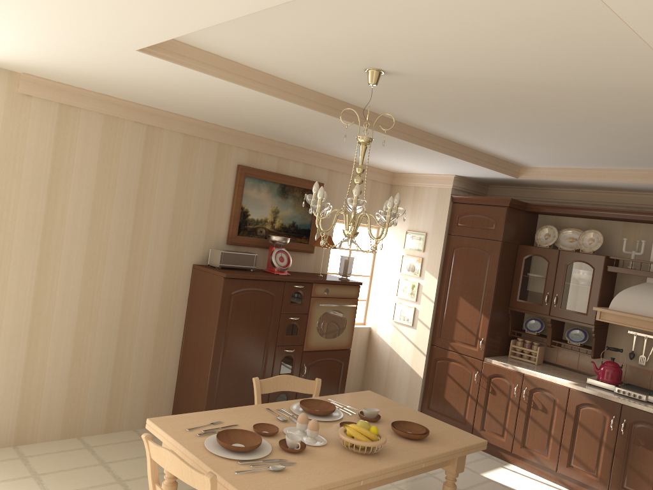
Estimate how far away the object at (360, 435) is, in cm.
264.9
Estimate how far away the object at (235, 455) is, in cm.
251.8
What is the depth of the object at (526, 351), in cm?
535.4
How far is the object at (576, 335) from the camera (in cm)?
506.4
